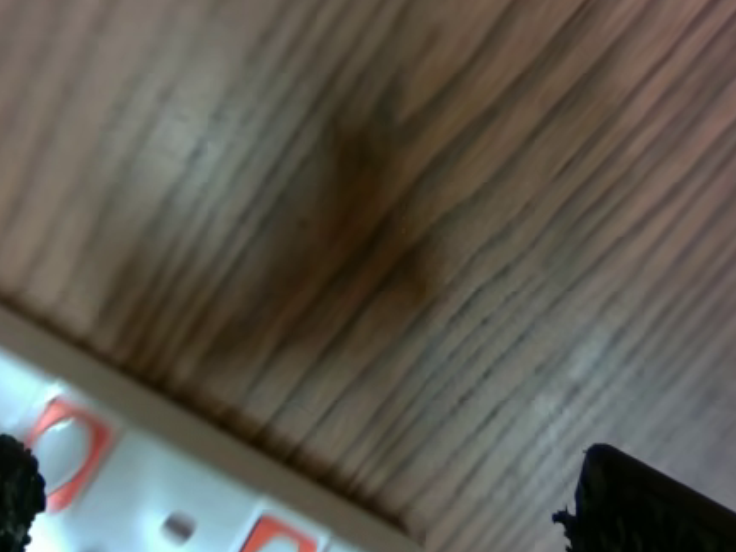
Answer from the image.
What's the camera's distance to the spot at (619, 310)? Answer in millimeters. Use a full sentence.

From where the picture was taken, the spot at (619, 310) is about 140 mm away.

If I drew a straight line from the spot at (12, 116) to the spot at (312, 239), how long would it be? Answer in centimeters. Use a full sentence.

The spot at (312, 239) lies at a distance from the spot at (12, 116) of about 7.5 cm.

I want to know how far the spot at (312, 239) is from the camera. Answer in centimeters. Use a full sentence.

The depth of the spot at (312, 239) is 13.0 cm.

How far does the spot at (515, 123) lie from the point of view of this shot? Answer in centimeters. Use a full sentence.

The range from the camera to the spot at (515, 123) is 12.7 cm.

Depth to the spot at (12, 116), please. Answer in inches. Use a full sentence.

The spot at (12, 116) sits 4.7 in from the camera.

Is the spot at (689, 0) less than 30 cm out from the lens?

yes

